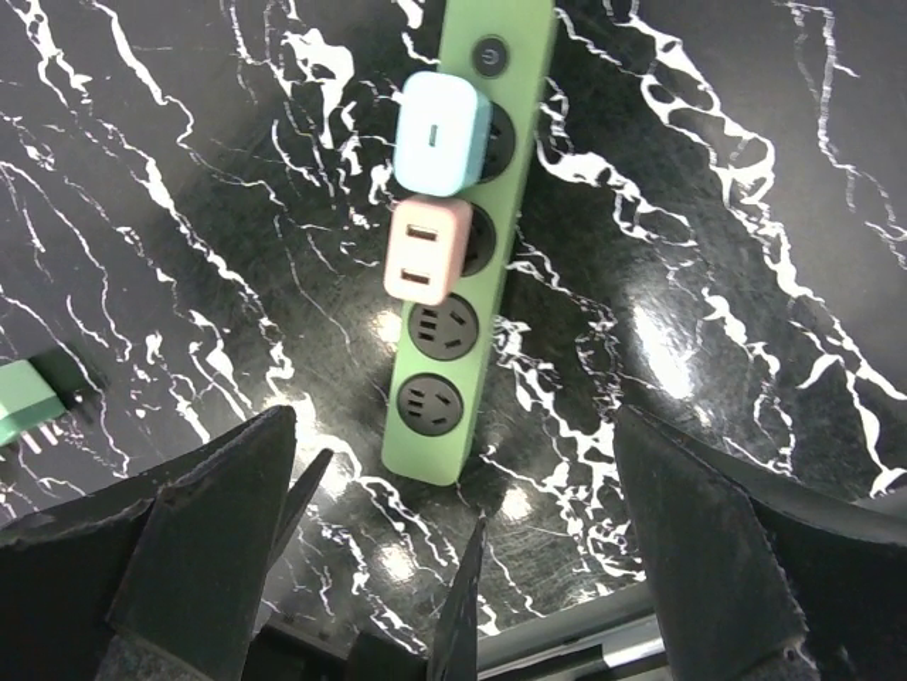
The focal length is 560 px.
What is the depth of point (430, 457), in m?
0.308
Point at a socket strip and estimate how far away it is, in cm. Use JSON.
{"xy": [525, 24], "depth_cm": 23.2}
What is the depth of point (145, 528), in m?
0.079
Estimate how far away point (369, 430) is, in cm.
34.5
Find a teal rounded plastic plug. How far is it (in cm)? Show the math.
Location: (445, 114)
Edges: (433, 194), (451, 75)
Size in the image = √((451 - 433)² + (194 - 75)²) = 120 px
Physical size ≈ 4.3 cm
Distance from the camera = focal length × physical size / size in the image = 560 × 4.3 / 120 = 20.1 cm
